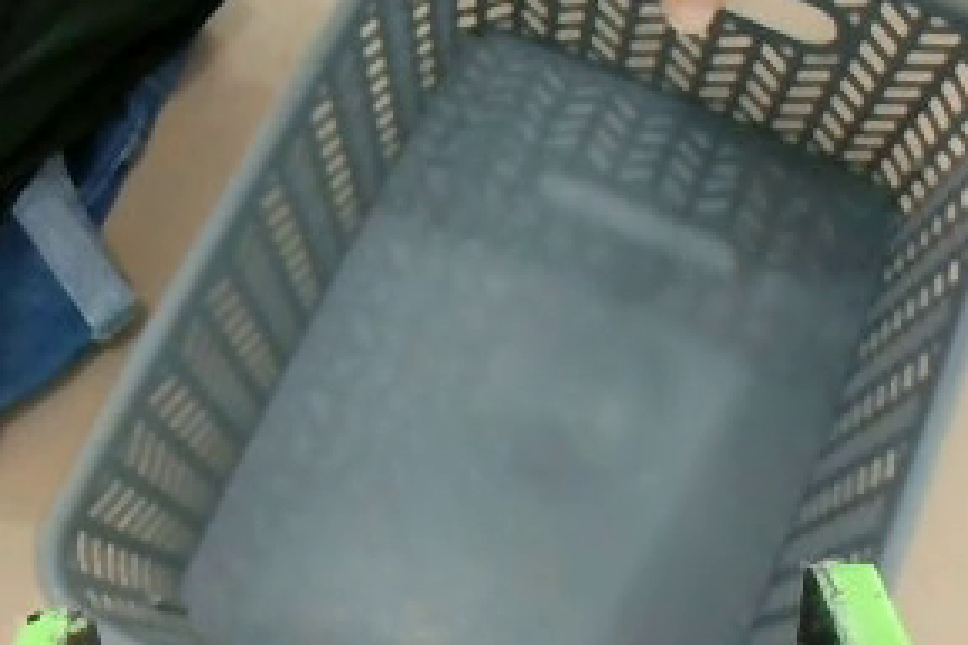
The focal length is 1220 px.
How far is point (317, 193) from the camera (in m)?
0.418
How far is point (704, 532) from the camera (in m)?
0.446
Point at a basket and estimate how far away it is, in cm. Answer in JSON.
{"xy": [559, 330], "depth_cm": 47.1}
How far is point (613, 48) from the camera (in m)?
0.497
